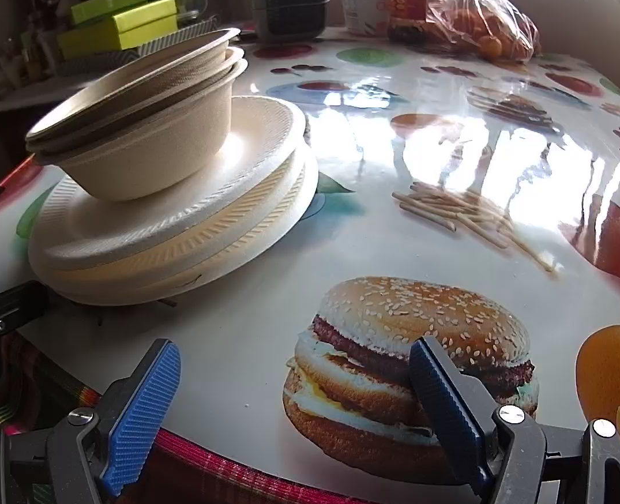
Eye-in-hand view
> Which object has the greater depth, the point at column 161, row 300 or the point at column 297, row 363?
the point at column 161, row 300
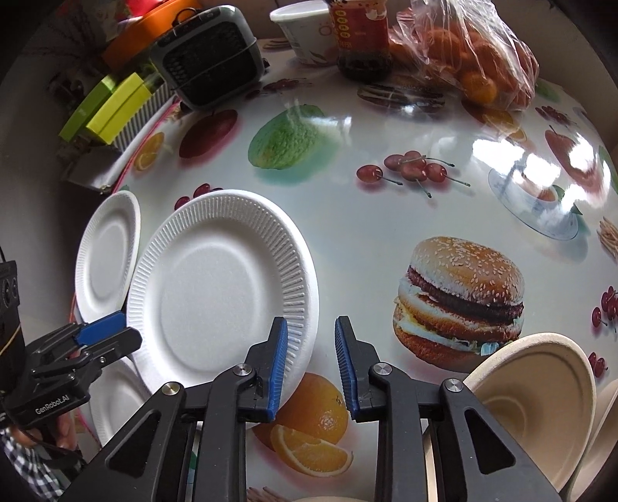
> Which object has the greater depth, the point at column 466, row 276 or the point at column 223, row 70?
the point at column 223, row 70
